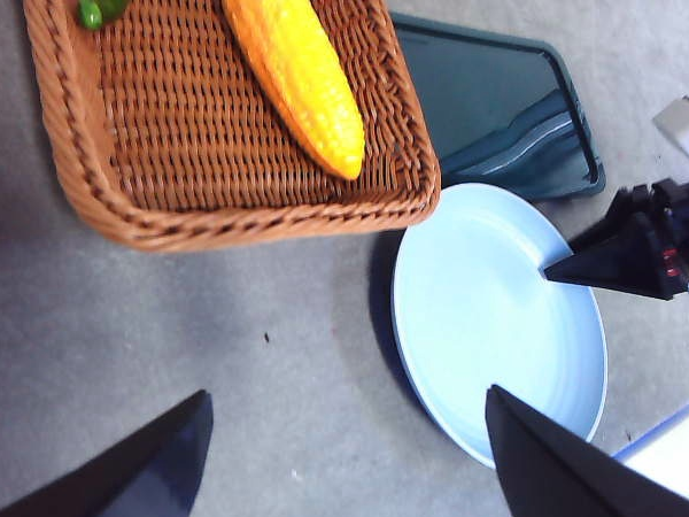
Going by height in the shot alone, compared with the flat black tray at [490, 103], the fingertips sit lower.
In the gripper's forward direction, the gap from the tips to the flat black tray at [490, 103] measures 38 cm.
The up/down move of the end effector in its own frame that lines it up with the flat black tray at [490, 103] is 5 cm up.
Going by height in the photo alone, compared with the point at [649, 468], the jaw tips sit higher.
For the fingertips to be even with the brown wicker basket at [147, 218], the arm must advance 10 cm.
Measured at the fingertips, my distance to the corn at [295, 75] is 22 cm.
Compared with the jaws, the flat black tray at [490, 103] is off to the right.
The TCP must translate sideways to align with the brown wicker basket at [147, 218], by 8 cm to the left.
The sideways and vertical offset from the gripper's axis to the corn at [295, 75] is 3 cm to the left and 7 cm up.
